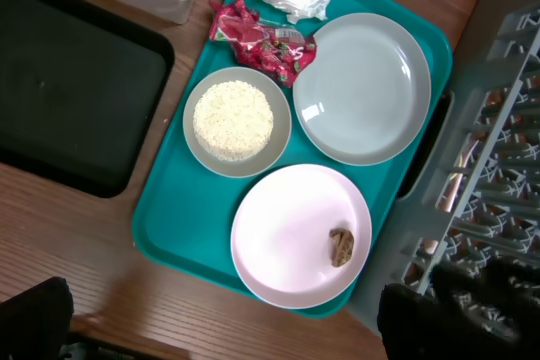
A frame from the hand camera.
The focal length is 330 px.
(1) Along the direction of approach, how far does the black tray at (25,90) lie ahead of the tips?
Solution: 30.0 cm.
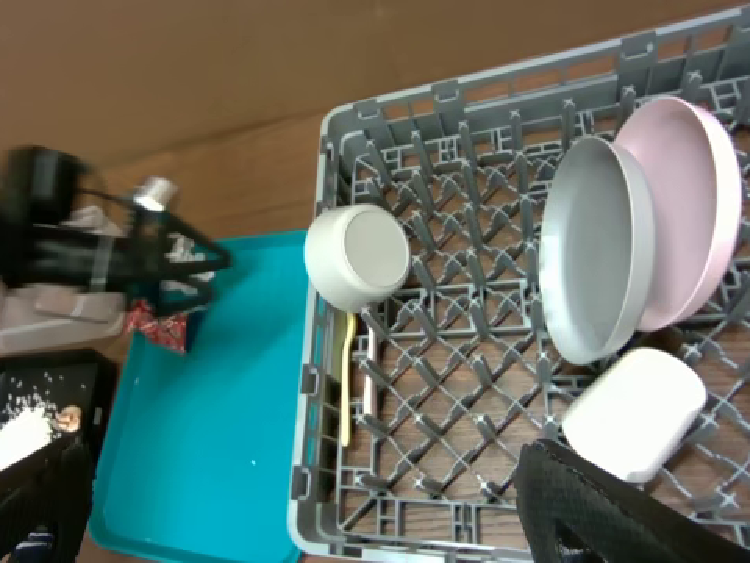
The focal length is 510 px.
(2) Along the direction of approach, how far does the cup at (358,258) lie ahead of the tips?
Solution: 39.9 cm.
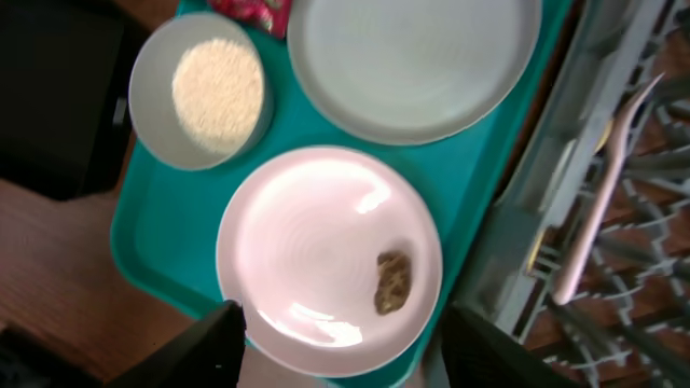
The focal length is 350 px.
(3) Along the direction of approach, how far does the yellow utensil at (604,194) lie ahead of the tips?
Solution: 11.9 cm.
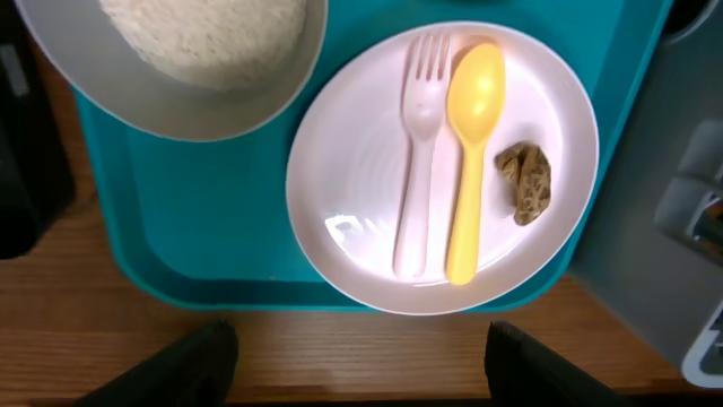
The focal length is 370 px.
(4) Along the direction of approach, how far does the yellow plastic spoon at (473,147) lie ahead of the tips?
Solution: 14.1 cm.
